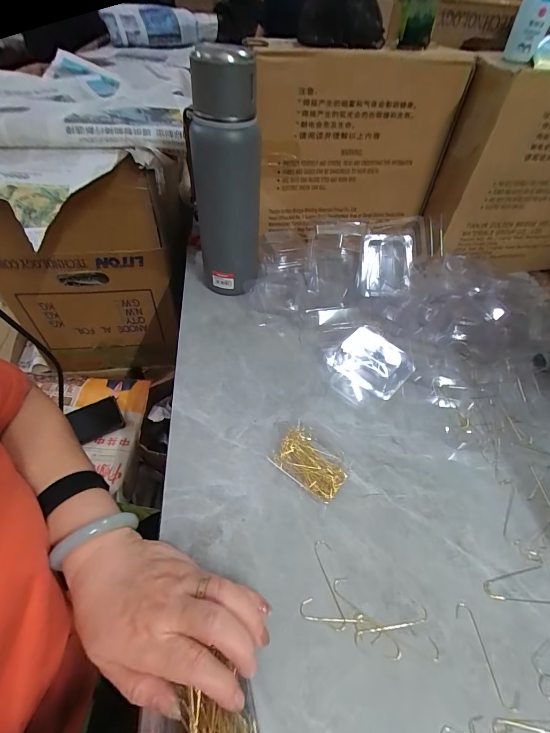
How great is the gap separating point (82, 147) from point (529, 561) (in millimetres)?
704

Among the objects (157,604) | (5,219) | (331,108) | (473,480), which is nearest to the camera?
(157,604)

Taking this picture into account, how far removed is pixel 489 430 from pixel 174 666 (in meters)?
0.371

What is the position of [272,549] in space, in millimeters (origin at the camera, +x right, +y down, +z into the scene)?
(-3, 157, 294)

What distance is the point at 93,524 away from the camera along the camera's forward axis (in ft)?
0.884

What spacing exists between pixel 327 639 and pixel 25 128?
697 mm

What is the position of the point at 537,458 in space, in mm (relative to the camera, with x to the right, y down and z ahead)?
(283, 100, 368)

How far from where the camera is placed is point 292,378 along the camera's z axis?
0.421 meters

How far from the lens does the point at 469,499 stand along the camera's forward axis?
335mm

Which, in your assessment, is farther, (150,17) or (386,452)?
(150,17)

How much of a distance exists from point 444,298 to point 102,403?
0.648 meters

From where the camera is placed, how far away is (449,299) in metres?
0.485

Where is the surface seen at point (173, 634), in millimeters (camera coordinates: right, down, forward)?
(-65, 171, 217)

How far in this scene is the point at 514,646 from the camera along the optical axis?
26.2 centimetres

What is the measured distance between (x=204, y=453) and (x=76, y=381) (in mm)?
526

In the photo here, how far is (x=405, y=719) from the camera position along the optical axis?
0.758 feet

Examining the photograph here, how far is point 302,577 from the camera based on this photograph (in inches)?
11.08

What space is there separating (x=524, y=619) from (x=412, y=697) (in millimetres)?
113

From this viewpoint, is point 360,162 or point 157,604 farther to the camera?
point 360,162

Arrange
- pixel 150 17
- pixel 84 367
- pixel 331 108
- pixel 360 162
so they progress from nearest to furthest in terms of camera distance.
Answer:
1. pixel 331 108
2. pixel 360 162
3. pixel 84 367
4. pixel 150 17

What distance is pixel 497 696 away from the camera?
24.3cm

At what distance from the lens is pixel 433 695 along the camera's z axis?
24.0 centimetres

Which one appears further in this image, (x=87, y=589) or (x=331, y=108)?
(x=331, y=108)
